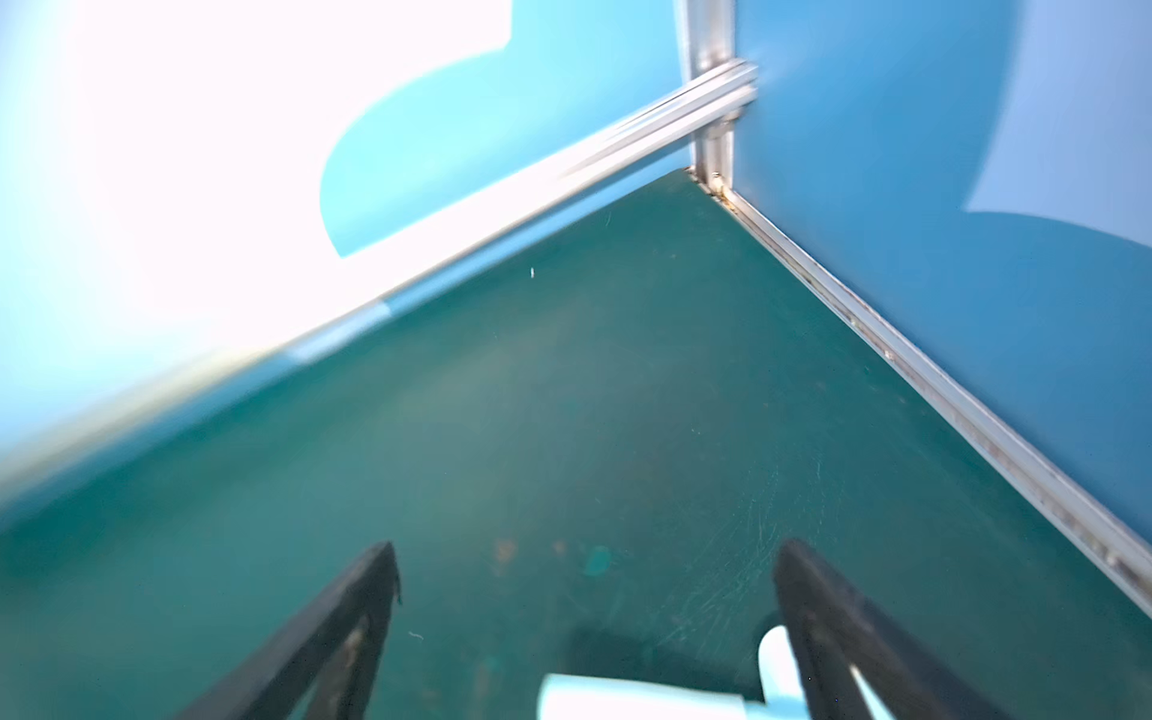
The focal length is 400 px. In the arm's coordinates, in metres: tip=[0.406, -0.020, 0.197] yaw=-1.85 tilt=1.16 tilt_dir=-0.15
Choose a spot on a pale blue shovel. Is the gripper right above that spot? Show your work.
Pale blue shovel: at (636, 698)
Going straight down, the gripper lands at: (666, 630)
Error right in the picture ≈ -0.016 m
Error up in the picture ≈ -0.027 m
Picture right, in the arm's axes = (cos(yaw), sin(yaw)) = (cos(-1.85), sin(-1.85)) = (-0.276, -0.961)
Picture up, in the arm's axes = (-sin(yaw), cos(yaw)) = (0.961, -0.276)
Move = error right × picture right + error up × picture up = -0.016 × (-0.276, -0.961) + (-0.027) × (0.961, -0.276) = (-0.022, 0.023) m
Target = tip + move = (0.406, -0.020) + (-0.022, 0.023) = (0.384, 0.003) m
Length of the move = √((-0.022)² + 0.023²) = 0.032 m
Lined up (within 0.02 m)? 0.032 ≥ 0.02, so no
